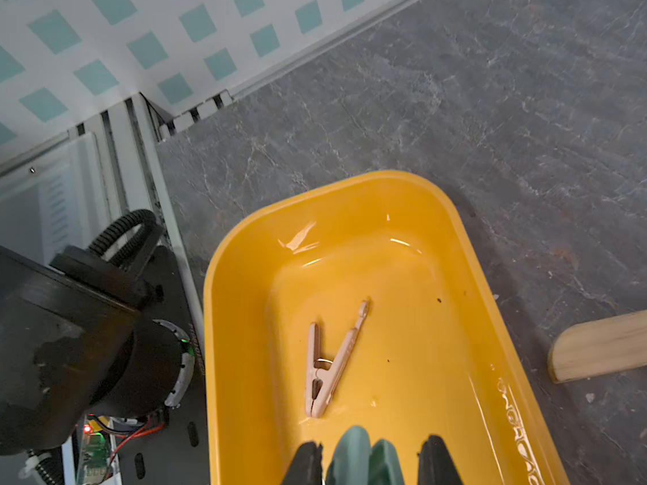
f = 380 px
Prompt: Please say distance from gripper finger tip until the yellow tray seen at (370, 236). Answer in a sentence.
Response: Distance from the claw tips to the yellow tray seen at (370, 236) is estimated at 20.9 cm.

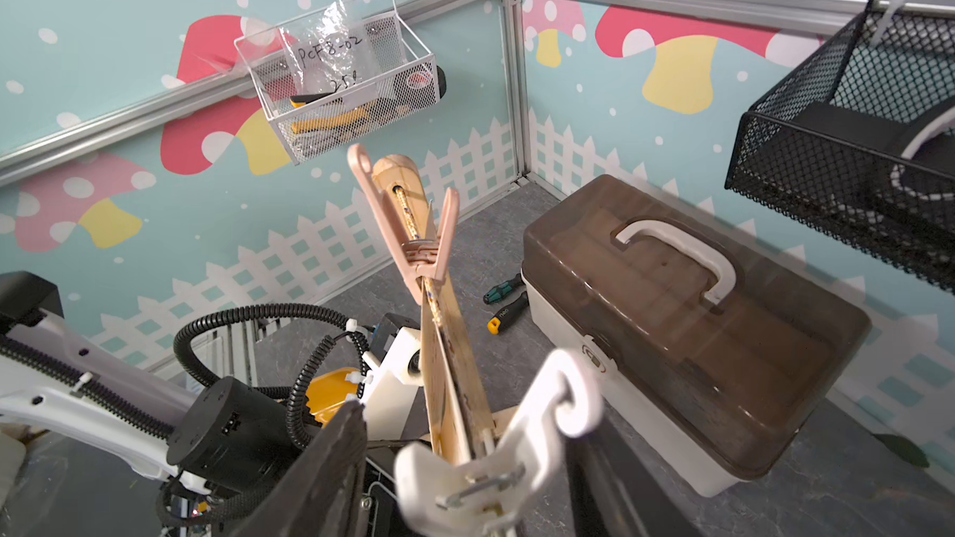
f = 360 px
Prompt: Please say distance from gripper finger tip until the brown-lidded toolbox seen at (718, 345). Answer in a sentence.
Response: Distance from the claw tips to the brown-lidded toolbox seen at (718, 345) is estimated at 34.6 cm.

